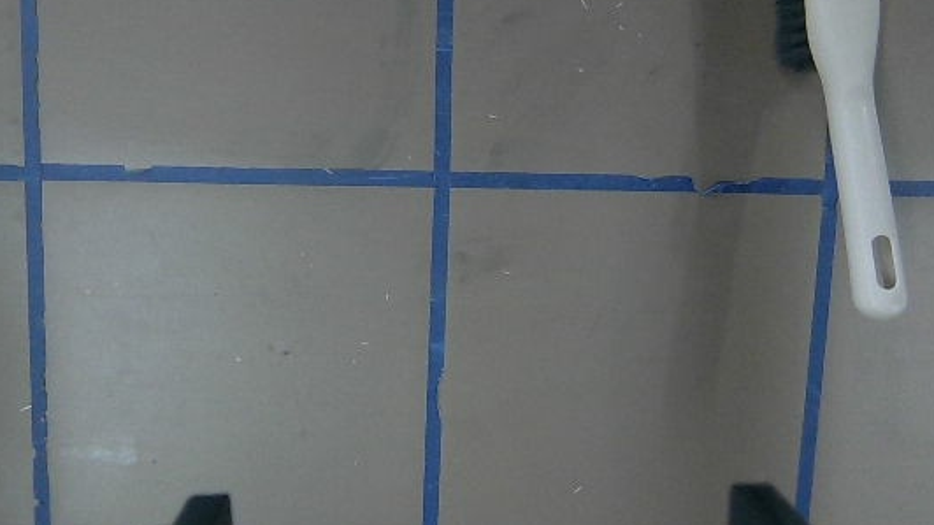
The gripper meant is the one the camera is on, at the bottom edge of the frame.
To grab the brush handle at (x=876, y=274), do I steer left or right?
right
how much further forward from the fingertips to the brush handle at (x=876, y=274)
(in centimetres)
25.9
